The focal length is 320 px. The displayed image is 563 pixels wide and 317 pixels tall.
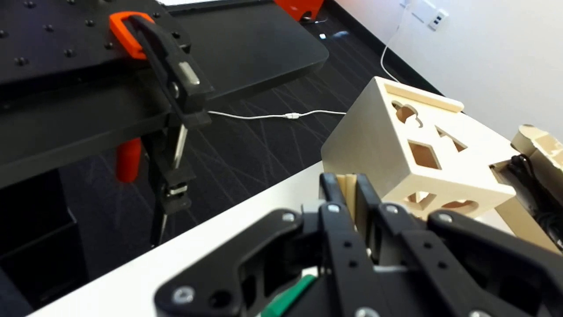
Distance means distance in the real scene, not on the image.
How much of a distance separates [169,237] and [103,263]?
0.21 m

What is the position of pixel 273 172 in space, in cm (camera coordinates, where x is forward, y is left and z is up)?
(147.1, 4.8, -6.2)

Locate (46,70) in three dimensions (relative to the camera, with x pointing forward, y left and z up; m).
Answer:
(0.192, 0.141, 0.053)

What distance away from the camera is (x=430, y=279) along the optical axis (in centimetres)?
8.3

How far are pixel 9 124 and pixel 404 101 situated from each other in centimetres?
37.7

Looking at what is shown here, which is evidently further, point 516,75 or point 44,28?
point 516,75

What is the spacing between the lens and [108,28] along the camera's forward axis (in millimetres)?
231

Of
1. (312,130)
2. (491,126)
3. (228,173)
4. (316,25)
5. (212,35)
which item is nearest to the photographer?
(212,35)

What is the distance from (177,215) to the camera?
1.17 m

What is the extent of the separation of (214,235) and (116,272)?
0.09 metres

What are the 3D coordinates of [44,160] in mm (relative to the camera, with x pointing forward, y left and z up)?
(177, 132, -1)

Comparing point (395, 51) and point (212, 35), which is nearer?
point (212, 35)

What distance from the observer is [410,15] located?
94.33 inches

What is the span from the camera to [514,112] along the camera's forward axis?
6.833 ft

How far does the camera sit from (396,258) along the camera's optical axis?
0.11 metres

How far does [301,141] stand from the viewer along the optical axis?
1675 mm

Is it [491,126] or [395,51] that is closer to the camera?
[491,126]

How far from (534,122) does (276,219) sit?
2.47 m

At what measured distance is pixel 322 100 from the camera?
6.492ft

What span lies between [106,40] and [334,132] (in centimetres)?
30.3

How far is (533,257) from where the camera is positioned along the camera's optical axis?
0.10 metres

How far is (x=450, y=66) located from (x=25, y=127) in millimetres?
2578

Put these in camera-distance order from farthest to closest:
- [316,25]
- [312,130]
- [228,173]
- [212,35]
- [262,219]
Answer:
[316,25] → [312,130] → [228,173] → [212,35] → [262,219]
